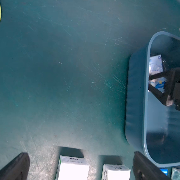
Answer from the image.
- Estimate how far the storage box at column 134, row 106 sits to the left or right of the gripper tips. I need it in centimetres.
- right by 10.8 cm
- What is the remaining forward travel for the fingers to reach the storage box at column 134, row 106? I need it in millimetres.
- roughly 117 mm
